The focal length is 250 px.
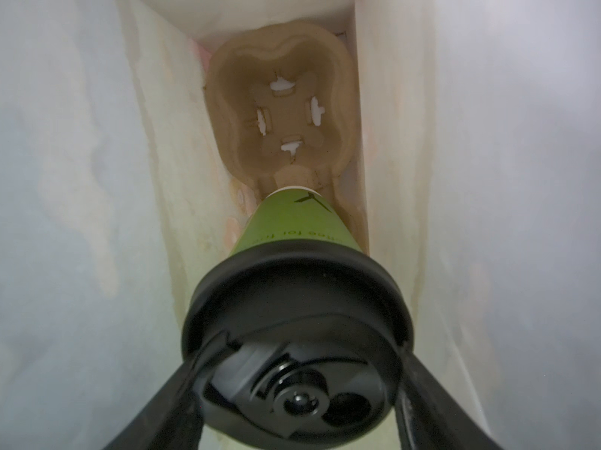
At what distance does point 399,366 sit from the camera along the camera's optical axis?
7.7cm

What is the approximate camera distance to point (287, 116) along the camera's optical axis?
201 mm

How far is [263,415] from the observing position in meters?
0.072

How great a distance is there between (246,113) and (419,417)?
196mm

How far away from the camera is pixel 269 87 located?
19.5 cm

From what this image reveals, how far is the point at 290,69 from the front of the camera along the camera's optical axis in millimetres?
181

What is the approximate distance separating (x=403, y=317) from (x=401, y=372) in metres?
0.015

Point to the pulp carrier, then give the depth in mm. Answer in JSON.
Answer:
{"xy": [280, 109], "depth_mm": 200}

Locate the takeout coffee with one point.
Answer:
(294, 226)

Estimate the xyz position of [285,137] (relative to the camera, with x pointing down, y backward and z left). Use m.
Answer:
(-0.067, -0.204, 0.012)

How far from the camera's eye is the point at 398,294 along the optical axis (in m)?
0.081

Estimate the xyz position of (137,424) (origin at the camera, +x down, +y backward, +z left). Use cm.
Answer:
(4.4, -6.0, 3.8)

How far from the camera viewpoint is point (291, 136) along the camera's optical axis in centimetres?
20.4

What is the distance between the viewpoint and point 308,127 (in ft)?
0.657
